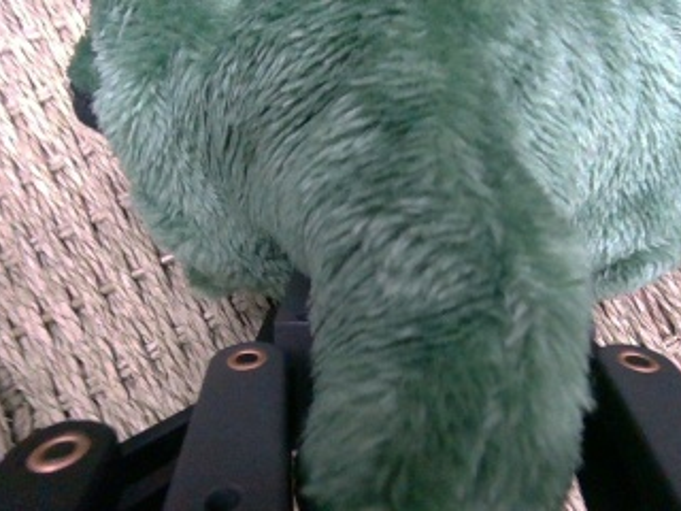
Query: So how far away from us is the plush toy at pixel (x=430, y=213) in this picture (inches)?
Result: 2.4 in
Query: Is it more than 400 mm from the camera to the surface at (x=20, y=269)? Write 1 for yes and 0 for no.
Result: 0
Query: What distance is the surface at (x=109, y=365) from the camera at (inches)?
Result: 6.0 in
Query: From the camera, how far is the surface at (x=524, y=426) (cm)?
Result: 5.5 cm
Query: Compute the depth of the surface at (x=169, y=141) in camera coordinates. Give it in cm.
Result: 8.2 cm
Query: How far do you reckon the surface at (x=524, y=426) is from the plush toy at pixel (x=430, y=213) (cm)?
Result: 2.9 cm
